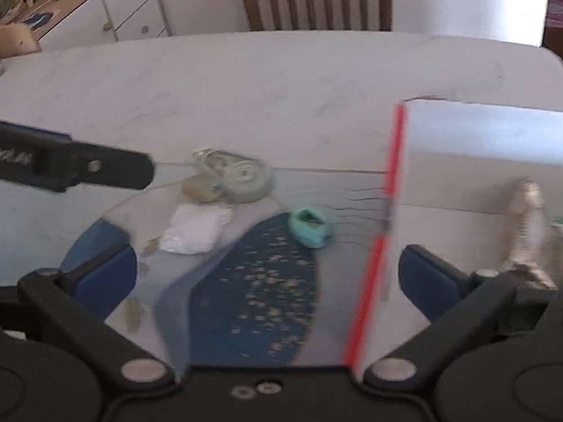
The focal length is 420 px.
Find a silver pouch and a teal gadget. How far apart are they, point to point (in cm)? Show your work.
Silver pouch: at (532, 234), depth ≈ 25.2 cm
Teal gadget: at (310, 228), depth ≈ 33.2 cm
Offset in the image plane ≈ 15.2 cm
Depth offset = 33.2 − 25.2 = 8.0 cm
Straight-line distance = √(offset in the image plane² + depth offset²) = √(15.2² + 8.0²) = 17.2 cm
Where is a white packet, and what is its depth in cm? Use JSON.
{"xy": [194, 228], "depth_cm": 35.2}
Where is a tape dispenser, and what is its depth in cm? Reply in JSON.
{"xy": [237, 177], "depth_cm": 39.8}
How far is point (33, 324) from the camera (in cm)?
7.6
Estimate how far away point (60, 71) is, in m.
0.696
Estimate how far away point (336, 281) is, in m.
0.312
